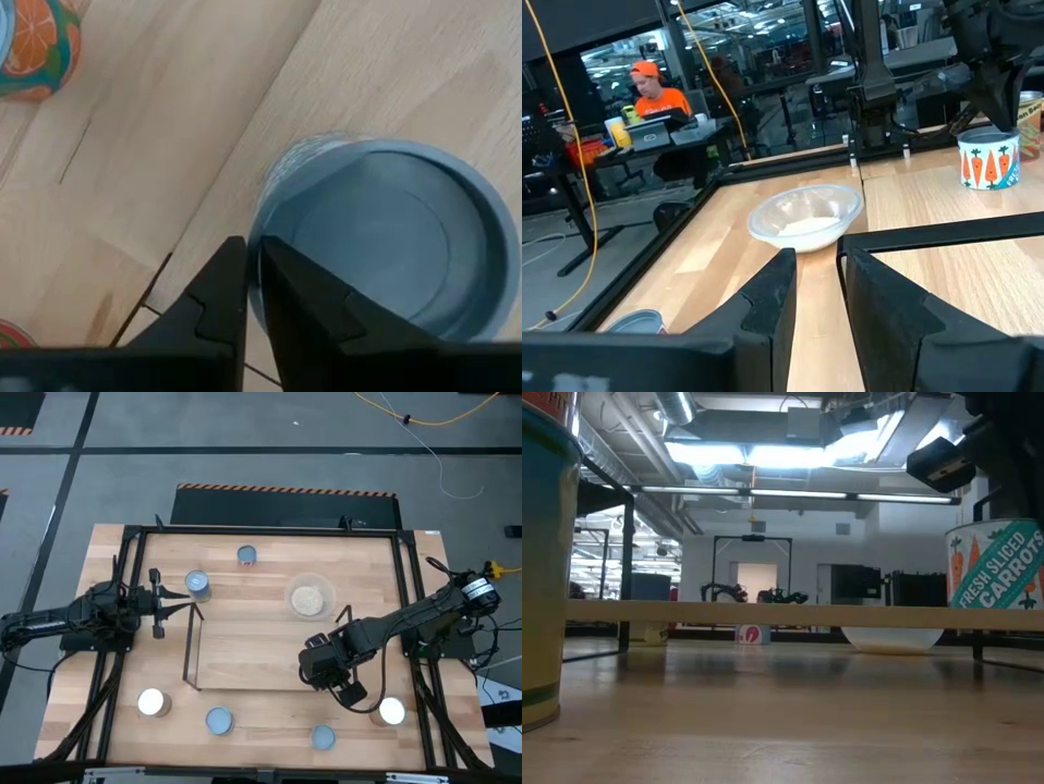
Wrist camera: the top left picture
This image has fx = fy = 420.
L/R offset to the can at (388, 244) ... 35 millimetres to the right
